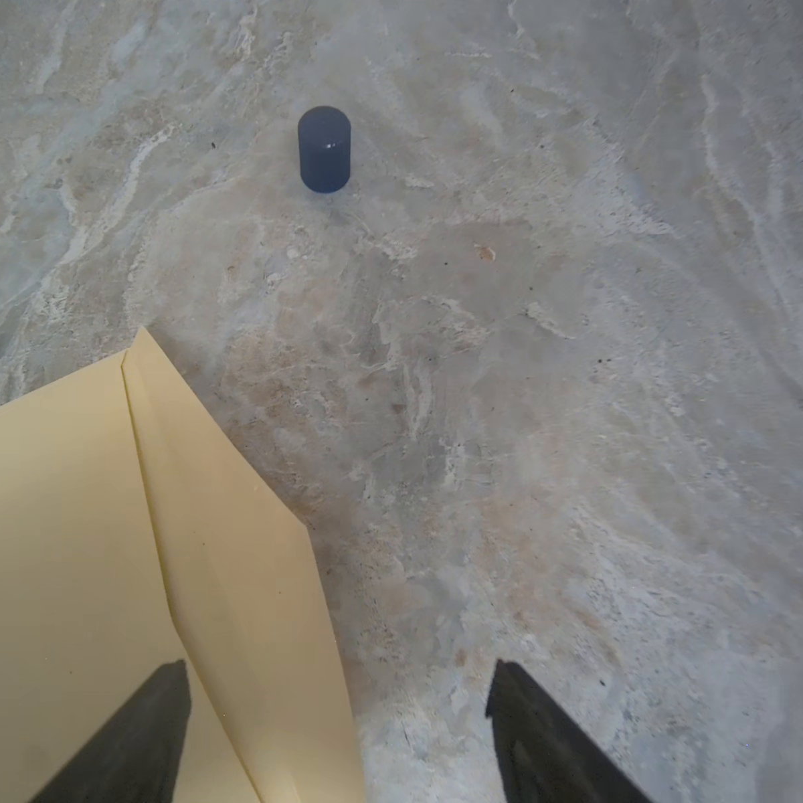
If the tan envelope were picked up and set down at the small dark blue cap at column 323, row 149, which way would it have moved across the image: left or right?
right
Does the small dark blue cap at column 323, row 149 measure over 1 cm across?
Yes.
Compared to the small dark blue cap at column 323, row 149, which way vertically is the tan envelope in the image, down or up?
down
